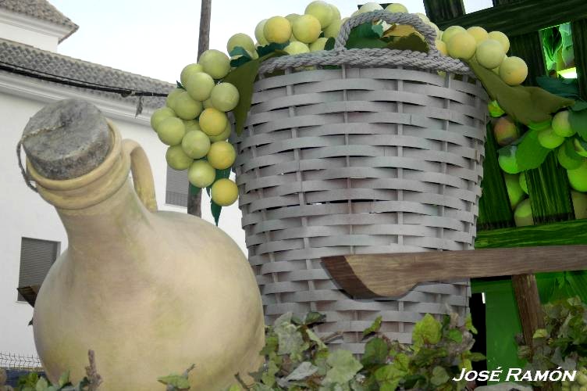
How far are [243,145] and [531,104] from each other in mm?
405

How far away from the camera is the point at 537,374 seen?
0.87 meters

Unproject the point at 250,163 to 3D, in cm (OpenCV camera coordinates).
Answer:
(-6, -4, 103)

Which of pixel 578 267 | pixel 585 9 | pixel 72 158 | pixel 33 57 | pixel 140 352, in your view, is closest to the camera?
pixel 72 158

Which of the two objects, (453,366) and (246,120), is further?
(246,120)

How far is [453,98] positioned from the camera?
1.01 m

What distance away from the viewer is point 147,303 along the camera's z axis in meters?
0.73

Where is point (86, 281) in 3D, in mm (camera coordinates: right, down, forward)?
(-197, 82, 721)

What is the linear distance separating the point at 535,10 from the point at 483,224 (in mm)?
369

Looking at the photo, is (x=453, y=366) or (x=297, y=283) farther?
(x=297, y=283)

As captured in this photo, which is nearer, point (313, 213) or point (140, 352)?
point (140, 352)

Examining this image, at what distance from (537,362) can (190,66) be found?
604 mm

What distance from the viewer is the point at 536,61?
4.08 feet

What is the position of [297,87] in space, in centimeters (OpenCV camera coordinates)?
(1, -14, 99)

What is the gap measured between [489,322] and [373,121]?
54cm

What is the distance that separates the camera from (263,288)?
3.37 feet

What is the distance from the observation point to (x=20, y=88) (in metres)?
9.26

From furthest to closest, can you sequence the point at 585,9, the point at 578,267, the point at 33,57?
the point at 33,57
the point at 585,9
the point at 578,267

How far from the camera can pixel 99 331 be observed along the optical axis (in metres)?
0.73

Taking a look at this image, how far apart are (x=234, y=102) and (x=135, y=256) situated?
0.37m

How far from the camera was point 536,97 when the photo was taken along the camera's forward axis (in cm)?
105

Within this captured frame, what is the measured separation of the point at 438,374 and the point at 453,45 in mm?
477

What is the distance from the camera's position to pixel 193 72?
106 cm
